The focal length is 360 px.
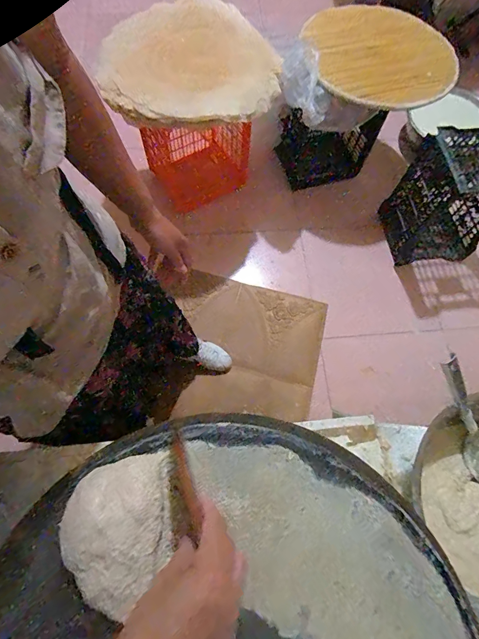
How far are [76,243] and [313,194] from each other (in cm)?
121.1

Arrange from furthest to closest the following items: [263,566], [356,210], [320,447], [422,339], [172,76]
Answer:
1. [356,210]
2. [422,339]
3. [172,76]
4. [320,447]
5. [263,566]

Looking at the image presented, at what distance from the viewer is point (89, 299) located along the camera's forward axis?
0.505 meters

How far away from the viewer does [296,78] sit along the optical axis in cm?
107.7

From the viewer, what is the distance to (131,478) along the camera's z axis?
381 millimetres

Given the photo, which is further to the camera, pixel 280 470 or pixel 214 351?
pixel 214 351

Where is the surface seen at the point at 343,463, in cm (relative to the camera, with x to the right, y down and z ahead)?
(12.3, 17.0, 43.1)

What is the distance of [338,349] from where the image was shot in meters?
1.311

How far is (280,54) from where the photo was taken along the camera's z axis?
1068 millimetres

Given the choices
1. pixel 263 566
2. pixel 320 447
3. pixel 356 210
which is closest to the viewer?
pixel 263 566

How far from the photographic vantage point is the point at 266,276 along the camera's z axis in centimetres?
141.9

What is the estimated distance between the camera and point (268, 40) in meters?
1.090

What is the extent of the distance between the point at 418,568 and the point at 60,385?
0.491m

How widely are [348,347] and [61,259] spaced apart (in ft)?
3.576

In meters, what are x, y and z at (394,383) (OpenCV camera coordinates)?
(0.537, 0.222, 1.267)

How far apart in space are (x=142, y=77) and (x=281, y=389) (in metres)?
1.111

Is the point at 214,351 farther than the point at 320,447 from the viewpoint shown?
Yes

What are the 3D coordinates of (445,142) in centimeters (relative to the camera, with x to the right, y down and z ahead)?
(63.9, -54.9, 111.4)

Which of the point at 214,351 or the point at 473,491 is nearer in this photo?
the point at 473,491

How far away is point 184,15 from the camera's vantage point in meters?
1.047

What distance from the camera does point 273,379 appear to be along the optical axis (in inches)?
49.10

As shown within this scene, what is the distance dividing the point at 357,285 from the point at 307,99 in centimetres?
68.2

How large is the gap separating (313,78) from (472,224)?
2.429 ft
